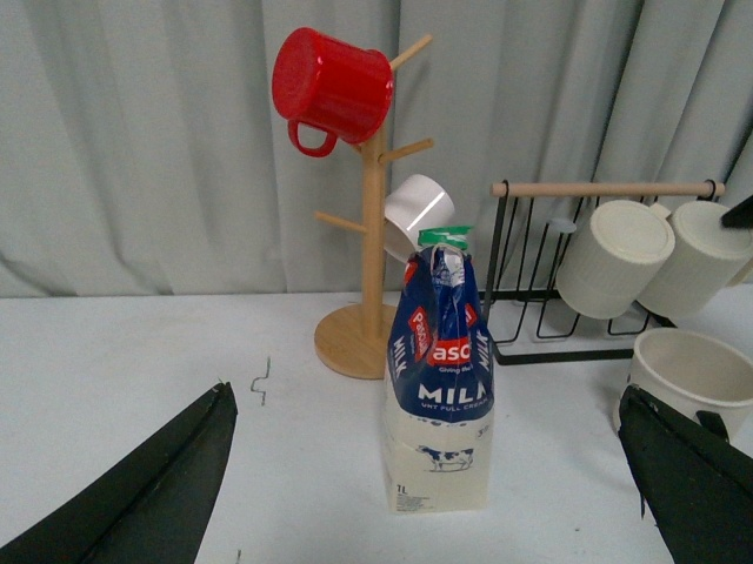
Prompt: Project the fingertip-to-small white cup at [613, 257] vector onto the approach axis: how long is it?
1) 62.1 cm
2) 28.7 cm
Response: 2)

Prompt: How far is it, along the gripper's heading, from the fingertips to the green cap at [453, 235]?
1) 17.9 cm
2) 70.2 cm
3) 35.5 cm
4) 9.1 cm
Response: 1)

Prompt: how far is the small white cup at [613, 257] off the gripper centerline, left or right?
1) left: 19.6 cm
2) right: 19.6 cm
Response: 2)

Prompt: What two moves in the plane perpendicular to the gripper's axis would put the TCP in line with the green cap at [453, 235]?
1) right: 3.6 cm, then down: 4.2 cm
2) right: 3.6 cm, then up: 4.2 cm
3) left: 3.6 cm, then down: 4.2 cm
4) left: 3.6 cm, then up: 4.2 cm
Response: 1)

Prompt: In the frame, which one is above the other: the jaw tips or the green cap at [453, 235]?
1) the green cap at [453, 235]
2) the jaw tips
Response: 1)

